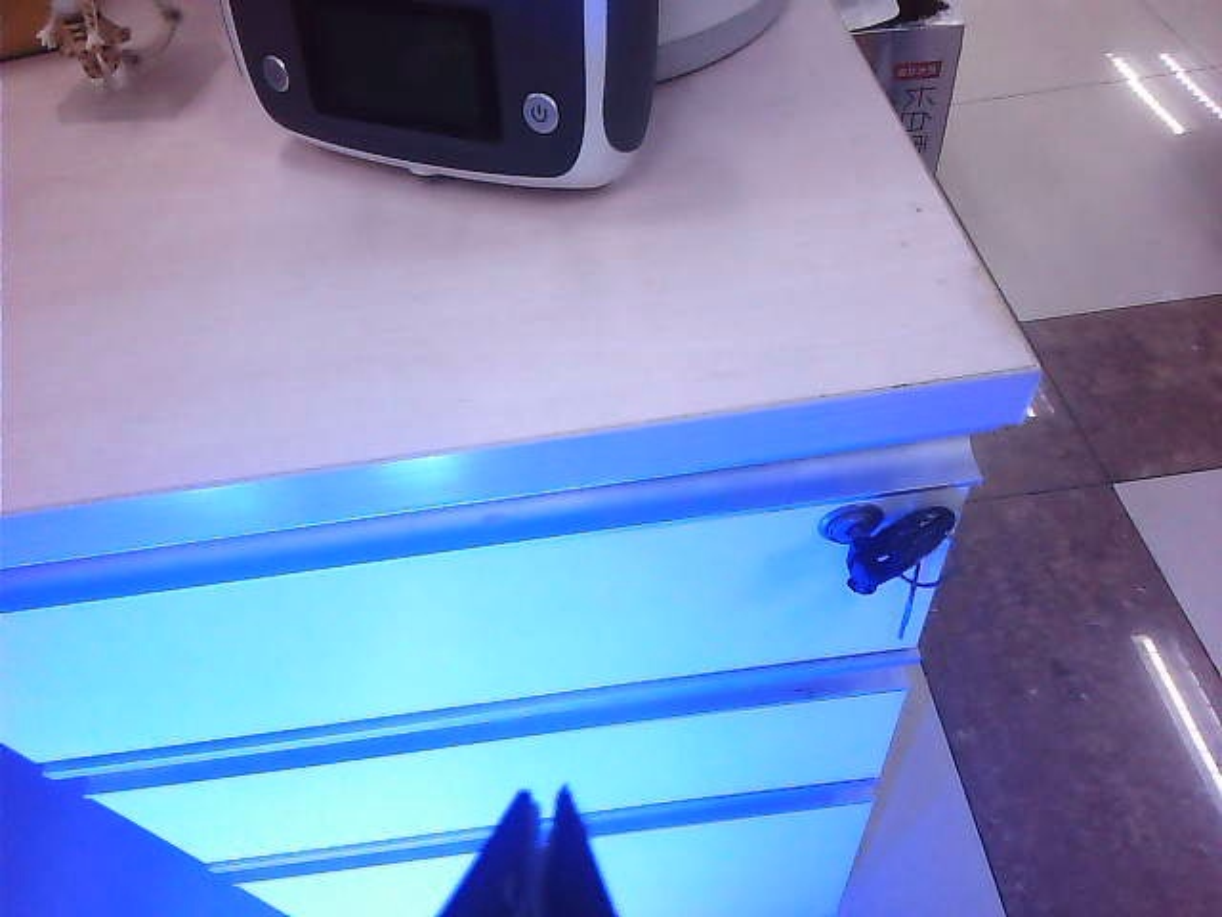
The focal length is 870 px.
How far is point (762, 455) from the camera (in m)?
0.277
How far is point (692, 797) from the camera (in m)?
0.538
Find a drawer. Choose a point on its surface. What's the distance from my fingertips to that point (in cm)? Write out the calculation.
Where the fingertips would meet: pixel (540, 793), depth ≈ 9.6 cm
Drawer: pixel (625, 765), depth ≈ 47.9 cm
Forward = object depth − fingertip depth = 47.9 − 9.6 = 38.3 cm
Right of the fingertips ≈ 1.1 cm
Down from the fingertips ≈ 13.3 cm
Straight-line distance = √(forward² + right² + down²) = √(38.3² + 1.1² + 13.3²) = 40.6 cm
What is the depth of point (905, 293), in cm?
28.5
